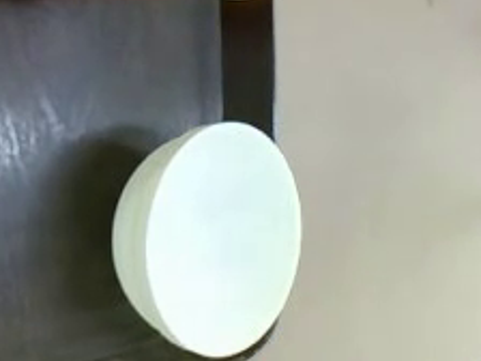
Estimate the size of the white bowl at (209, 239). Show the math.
Real size: about 11.2 cm
Edge pixels: (207, 125), (207, 357)
Size in pixels = 357 - 125 = 232 px
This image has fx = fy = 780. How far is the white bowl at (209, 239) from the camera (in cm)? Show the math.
Distance = focal length * real size / size in pixels = 780 * 11.2 / 232 = 37.7 cm
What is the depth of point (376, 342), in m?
0.626
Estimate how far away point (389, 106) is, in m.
0.623
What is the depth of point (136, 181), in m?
0.366
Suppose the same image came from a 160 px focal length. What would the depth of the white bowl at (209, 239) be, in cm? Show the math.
Distance = focal length * real size / size in pixels = 160 * 11.2 / 232 = 7.7 cm
